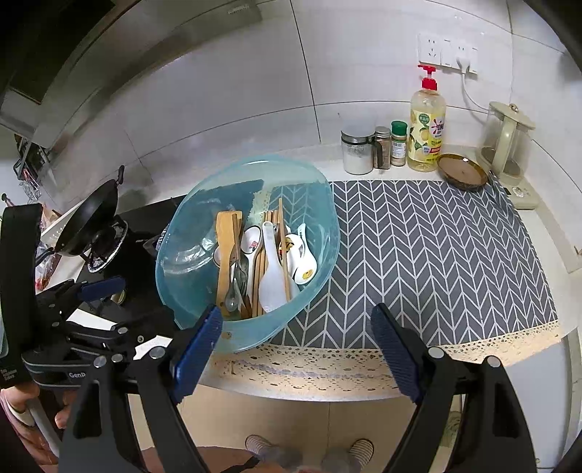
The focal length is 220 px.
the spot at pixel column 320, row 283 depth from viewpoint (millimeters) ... 222
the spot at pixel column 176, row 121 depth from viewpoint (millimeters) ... 491
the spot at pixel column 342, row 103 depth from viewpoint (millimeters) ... 450
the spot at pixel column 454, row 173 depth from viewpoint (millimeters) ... 435
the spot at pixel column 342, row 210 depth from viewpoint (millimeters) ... 436
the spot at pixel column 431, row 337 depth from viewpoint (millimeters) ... 253
